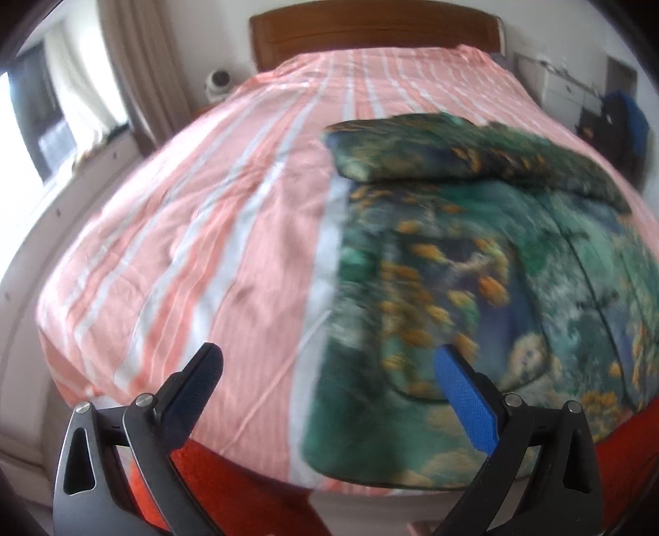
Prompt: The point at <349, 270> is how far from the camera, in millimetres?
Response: 244mm

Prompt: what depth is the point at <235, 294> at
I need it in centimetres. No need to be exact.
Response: 27cm

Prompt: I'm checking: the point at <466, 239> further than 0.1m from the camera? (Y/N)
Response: Y

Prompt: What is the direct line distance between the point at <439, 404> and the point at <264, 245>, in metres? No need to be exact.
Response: 0.26m

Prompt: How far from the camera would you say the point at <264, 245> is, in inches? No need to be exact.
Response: 12in

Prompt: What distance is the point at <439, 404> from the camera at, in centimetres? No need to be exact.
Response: 16cm

